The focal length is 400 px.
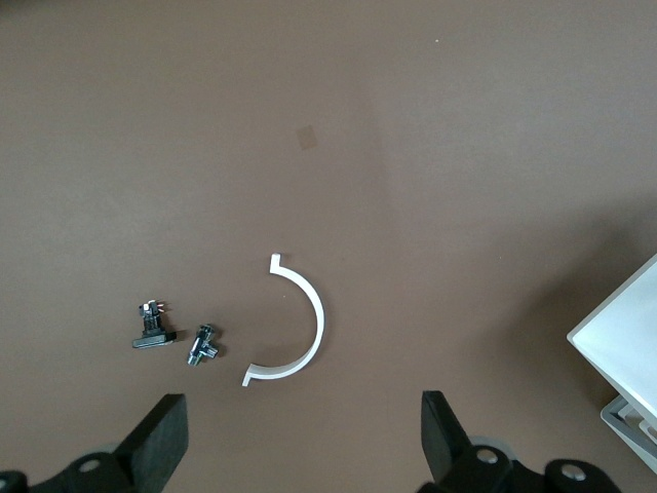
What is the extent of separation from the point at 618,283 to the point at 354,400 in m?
0.401

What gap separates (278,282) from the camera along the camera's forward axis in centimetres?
56.6

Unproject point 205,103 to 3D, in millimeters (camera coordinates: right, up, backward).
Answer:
(-174, 204, -547)

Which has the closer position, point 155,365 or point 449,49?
point 449,49

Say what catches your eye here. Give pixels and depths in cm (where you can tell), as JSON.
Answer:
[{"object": "white half-ring", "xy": [319, 318]}, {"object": "cabinet", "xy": [626, 330], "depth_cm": 40.4}]

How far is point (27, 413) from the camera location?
603mm

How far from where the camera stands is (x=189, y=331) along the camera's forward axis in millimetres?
578

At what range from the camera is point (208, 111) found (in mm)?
548

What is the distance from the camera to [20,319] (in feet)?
1.933

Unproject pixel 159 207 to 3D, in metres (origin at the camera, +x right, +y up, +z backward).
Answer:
(-0.245, 0.061, -0.563)

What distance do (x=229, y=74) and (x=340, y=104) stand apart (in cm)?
15.8

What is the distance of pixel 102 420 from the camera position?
1.961 ft

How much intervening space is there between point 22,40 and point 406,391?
2.398 ft

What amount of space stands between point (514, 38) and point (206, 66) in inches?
16.30

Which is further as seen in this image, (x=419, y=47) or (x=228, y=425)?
(x=228, y=425)

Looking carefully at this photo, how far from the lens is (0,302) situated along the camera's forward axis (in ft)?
1.929

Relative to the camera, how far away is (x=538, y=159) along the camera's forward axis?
533 millimetres
